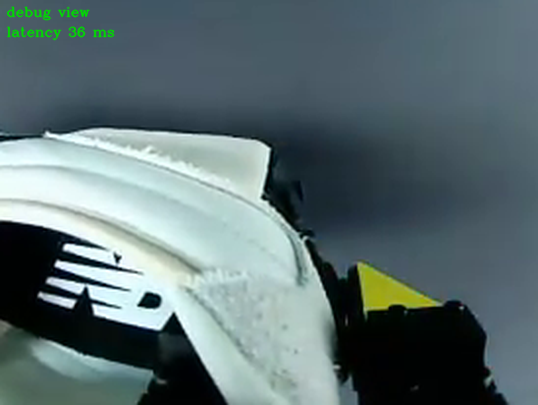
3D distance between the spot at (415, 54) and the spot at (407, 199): 0.139 m
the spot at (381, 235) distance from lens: 0.380 m
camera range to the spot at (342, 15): 0.336 m
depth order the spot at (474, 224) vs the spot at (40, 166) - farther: The spot at (474, 224)
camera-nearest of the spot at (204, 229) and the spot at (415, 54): The spot at (204, 229)
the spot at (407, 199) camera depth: 0.377 m
